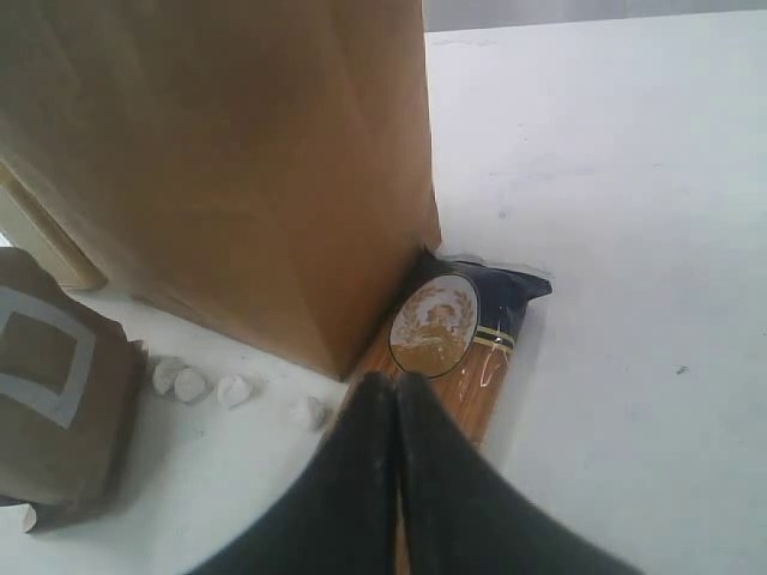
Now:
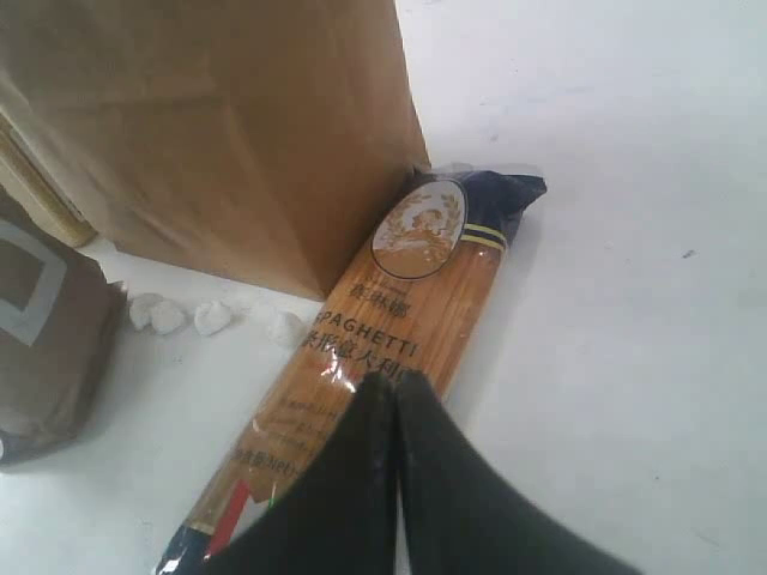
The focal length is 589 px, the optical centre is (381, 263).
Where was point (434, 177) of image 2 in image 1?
[447, 269]
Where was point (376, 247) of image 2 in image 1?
[394, 342]
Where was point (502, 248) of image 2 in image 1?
[511, 350]
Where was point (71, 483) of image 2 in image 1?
[103, 555]
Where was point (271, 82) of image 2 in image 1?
[315, 220]
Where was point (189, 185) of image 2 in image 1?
[224, 283]
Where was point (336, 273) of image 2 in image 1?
[352, 354]
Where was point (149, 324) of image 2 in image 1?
[171, 389]
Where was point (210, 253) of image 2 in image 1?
[232, 327]
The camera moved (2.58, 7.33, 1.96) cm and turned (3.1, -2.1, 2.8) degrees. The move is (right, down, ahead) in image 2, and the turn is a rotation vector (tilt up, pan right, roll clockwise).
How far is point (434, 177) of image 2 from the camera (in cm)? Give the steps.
Same point in image 1: (447, 269)
Lens distortion: small
With the camera's turn undone = (447, 269) rotated by (-3.1, 2.1, -2.8) degrees = (470, 297)
Parallax in y = 297 - 177 = 120 px
Pixels from centre = 297 - 263 = 34 px
Depth = (focal length * move down - pixels from centre * move ahead) / parallax = (589 * 7.33 - 34 * 1.96) / 120 = (4317.37 - 66.64) / 120 = 4250.73 / 120 = 35.4 cm
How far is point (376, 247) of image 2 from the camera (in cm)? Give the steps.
Same point in image 1: (394, 342)
Lens distortion: small
With the camera's turn undone = (394, 342) rotated by (-3.1, 2.1, -2.8) degrees = (421, 374)
Parallax in y = 374 - 247 = 127 px
Pixels from centre = 374 - 263 = 111 px
Depth = (focal length * move down - pixels from centre * move ahead) / parallax = (589 * 7.33 - 111 * 1.96) / 127 = (4317.37 - 217.56) / 127 = 4099.81 / 127 = 32.3 cm
